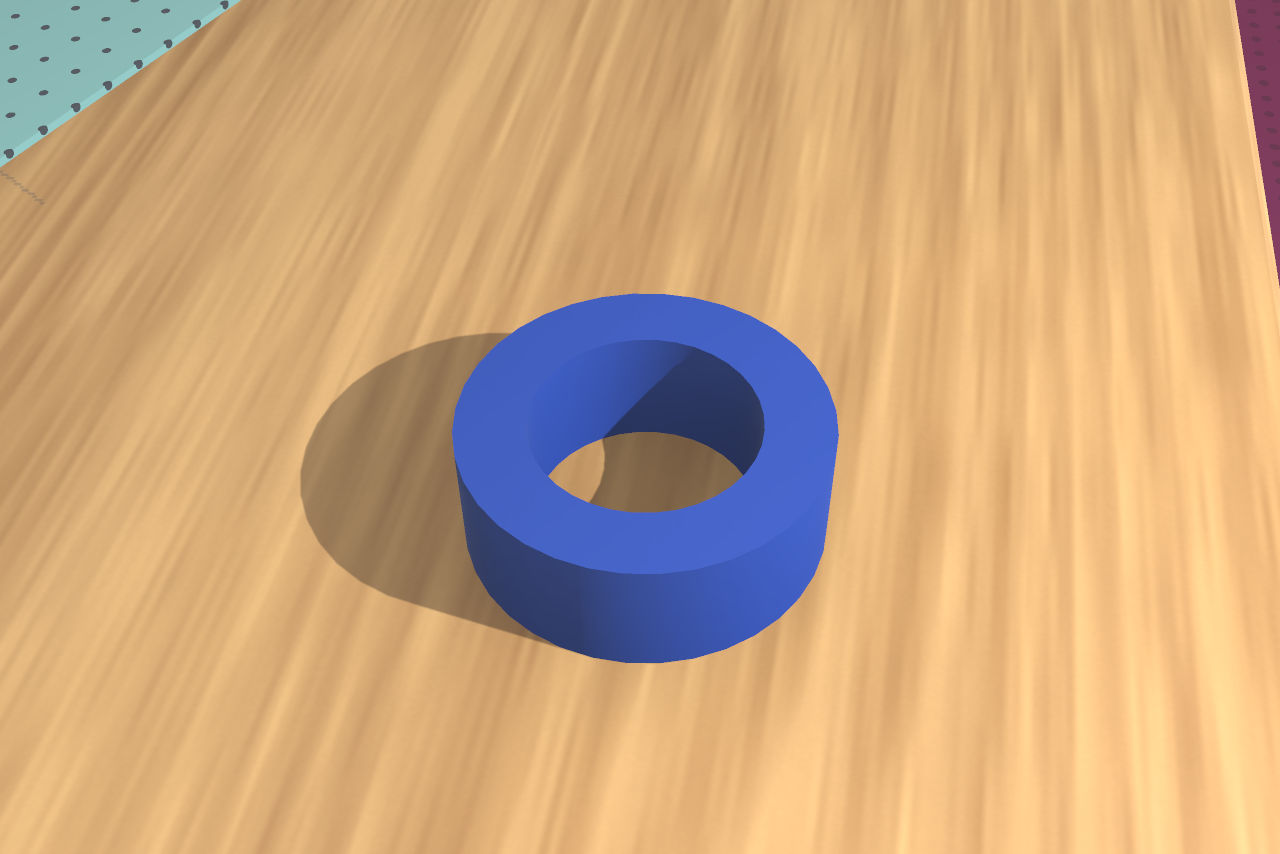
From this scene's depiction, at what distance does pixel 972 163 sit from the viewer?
273 mm

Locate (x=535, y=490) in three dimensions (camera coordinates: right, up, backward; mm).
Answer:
(-13, -8, -194)

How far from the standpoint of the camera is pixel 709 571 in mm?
187

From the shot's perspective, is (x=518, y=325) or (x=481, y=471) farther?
(x=518, y=325)

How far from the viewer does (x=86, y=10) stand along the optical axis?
307 mm

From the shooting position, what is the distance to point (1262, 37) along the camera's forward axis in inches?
57.73

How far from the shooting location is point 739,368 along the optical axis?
209mm

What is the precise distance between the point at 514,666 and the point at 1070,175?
140mm

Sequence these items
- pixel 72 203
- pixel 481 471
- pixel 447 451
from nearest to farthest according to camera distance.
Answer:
pixel 481 471
pixel 447 451
pixel 72 203

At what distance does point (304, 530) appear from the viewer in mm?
215

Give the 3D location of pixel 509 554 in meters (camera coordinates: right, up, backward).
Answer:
(-0.017, -0.016, -0.193)

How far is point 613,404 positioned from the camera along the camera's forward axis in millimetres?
222

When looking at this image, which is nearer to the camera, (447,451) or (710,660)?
(710,660)

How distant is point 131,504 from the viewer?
21.8 cm

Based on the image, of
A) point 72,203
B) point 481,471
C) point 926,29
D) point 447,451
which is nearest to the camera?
point 481,471

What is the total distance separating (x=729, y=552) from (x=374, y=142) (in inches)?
5.05

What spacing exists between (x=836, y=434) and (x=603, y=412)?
0.126 ft

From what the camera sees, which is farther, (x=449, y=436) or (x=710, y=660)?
(x=449, y=436)

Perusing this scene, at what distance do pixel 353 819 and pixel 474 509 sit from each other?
4.1 centimetres

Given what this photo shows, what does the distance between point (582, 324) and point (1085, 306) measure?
0.283 feet

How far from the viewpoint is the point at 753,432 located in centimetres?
21.1

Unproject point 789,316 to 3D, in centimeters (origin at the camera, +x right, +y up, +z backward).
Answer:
(2.4, 1.8, -24.5)
